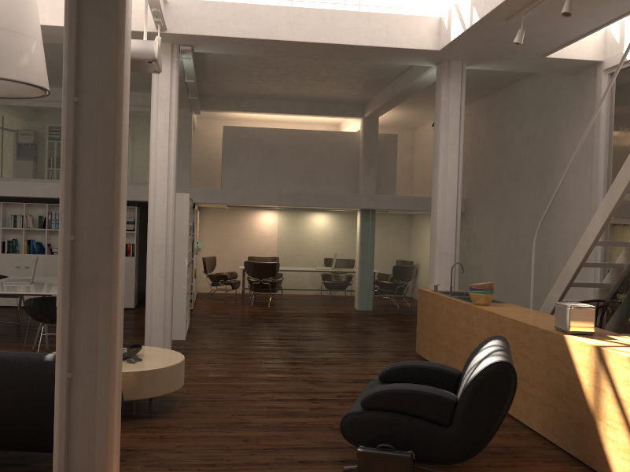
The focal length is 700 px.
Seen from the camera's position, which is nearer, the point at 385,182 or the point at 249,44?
the point at 249,44

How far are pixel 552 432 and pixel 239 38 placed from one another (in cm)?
705

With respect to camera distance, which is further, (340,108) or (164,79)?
(340,108)

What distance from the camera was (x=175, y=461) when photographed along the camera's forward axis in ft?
20.9

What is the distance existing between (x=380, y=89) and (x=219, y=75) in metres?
3.66

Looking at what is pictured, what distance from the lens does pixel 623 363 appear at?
6071mm

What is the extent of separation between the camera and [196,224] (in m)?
17.8

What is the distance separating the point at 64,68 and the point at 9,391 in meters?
2.50

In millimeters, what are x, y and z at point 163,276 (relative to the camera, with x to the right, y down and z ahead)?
(-2417, 645, 11057)

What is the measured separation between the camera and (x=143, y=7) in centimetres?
1027

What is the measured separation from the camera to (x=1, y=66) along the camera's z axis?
290 inches

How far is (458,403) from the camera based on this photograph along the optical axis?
19.4ft

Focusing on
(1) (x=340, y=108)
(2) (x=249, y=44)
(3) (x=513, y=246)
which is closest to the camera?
(2) (x=249, y=44)

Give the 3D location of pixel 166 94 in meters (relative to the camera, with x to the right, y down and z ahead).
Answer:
(-2.35, -2.25, 11.01)

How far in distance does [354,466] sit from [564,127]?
8.63 metres

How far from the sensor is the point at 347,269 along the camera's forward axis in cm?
1751

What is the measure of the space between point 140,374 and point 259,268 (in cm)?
1078

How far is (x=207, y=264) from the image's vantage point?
782 inches

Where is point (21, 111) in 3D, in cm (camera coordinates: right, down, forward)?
(-719, -305, 1696)

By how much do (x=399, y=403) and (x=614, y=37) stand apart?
785 centimetres

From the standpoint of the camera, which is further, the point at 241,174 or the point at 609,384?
the point at 241,174

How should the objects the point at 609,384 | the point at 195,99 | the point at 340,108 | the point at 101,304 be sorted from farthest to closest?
the point at 340,108 → the point at 195,99 → the point at 609,384 → the point at 101,304

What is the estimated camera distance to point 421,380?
23.3 feet
